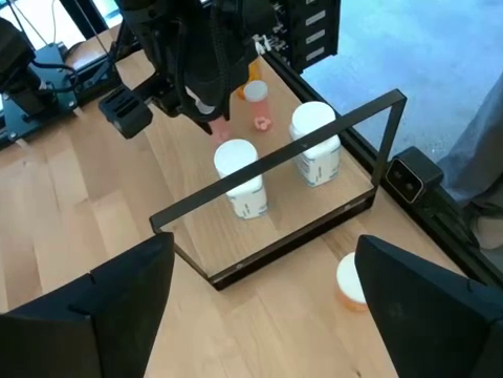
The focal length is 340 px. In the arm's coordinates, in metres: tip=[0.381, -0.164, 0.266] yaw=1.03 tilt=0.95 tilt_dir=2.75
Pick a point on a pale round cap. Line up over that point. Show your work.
Pale round cap: at (350, 287)
Where the gripper would land: (303, 360)
Error right in the picture ~ 0.049 m
Error up in the picture ~ 0.048 m
Picture right, in the arm's axes = (cos(yaw), sin(yaw)) = (cos(1.03), sin(1.03)) = (0.515, 0.857)
Picture up, in the arm's axes = (-sin(yaw), cos(yaw)) = (-0.857, 0.515)
Move = error right * picture right + error up * picture up = 0.049 * (0.515, 0.857) + 0.048 * (-0.857, 0.515) = (-0.016, 0.067) m
New position = tip + move = (0.381, -0.164) + (-0.016, 0.067) = (0.365, -0.097) m
Distance to move = sqrt((-0.016)**2 + 0.067**2) = 0.069 m
Lined up to begin with (within 0.02 m)? 0.069 >= 0.02, so no
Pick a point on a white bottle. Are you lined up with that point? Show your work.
White bottle: at (318, 162)
Where the gripper would land: (303, 360)
Error right in the picture ~ 0.036 m
Error up in the picture ~ 0.161 m
Picture right, in the arm's axes = (cos(yaw), sin(yaw)) = (cos(1.03), sin(1.03)) = (0.515, 0.857)
Picture up, in the arm's axes = (-sin(yaw), cos(yaw)) = (-0.857, 0.515)
Move = error right * picture right + error up * picture up = 0.036 * (0.515, 0.857) + 0.161 * (-0.857, 0.515) = (-0.119, 0.114) m
New position = tip + move = (0.381, -0.164) + (-0.119, 0.114) = (0.262, -0.050) m
Distance to move = sqrt((-0.119)**2 + 0.114**2) = 0.165 m
Lined up (within 0.02 m)? 0.165 >= 0.02, so no
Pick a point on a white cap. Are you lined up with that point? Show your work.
White cap: at (314, 113)
Where the gripper would land: (303, 360)
Error right in the picture ~ 0.037 m
Error up in the picture ~ 0.187 m
Picture right, in the arm's axes = (cos(yaw), sin(yaw)) = (cos(1.03), sin(1.03)) = (0.515, 0.857)
Picture up, in the arm's axes = (-sin(yaw), cos(yaw)) = (-0.857, 0.515)
Move = error right * picture right + error up * picture up = 0.037 * (0.515, 0.857) + 0.187 * (-0.857, 0.515) = (-0.141, 0.128) m
New position = tip + move = (0.381, -0.164) + (-0.141, 0.128) = (0.240, -0.036) m
Distance to move = sqrt((-0.141)**2 + 0.128**2) = 0.190 m
Lined up (within 0.02 m)? 0.190 >= 0.02, so no
